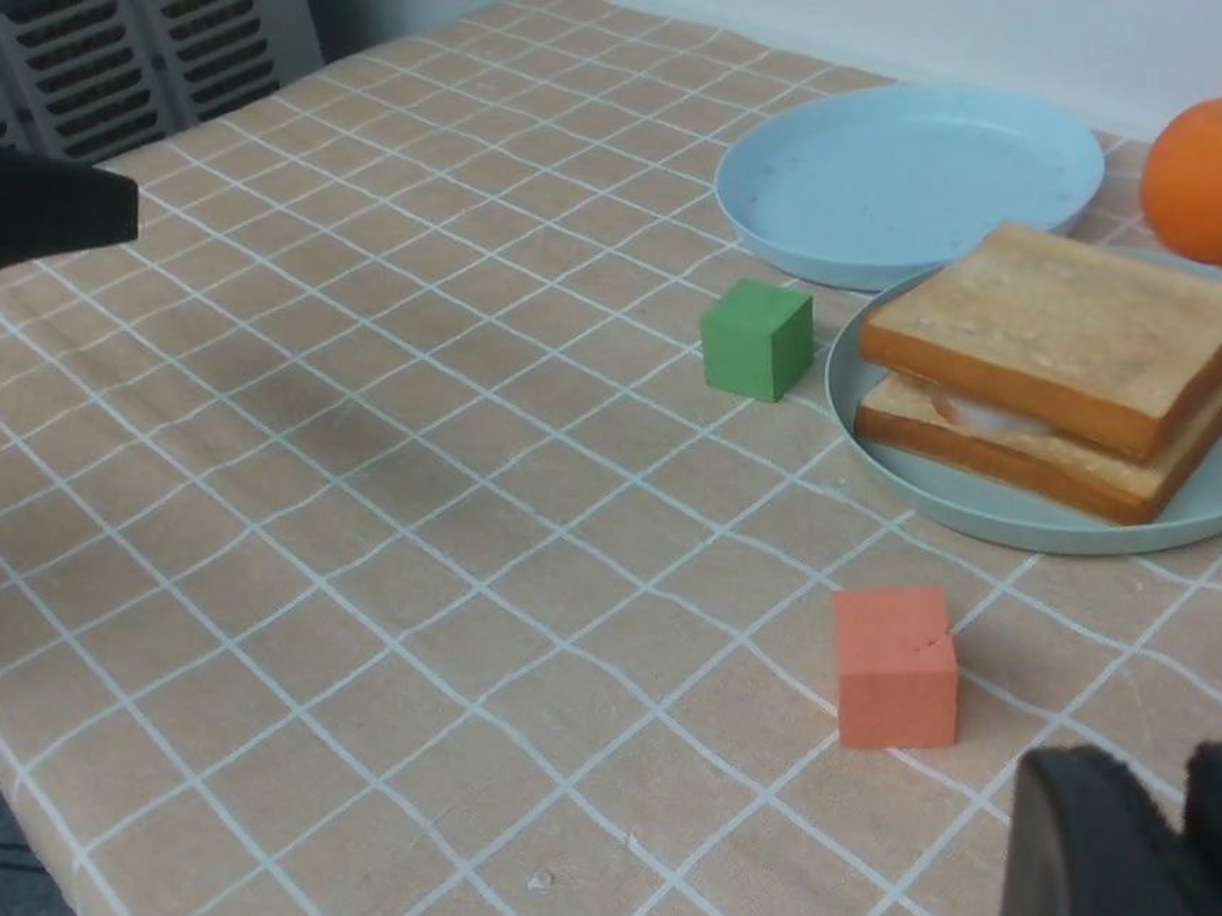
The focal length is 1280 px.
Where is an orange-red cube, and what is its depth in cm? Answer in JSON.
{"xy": [895, 647], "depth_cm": 38.3}
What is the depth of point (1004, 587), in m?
0.443
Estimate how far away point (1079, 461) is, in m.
0.456
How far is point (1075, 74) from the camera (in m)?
0.699
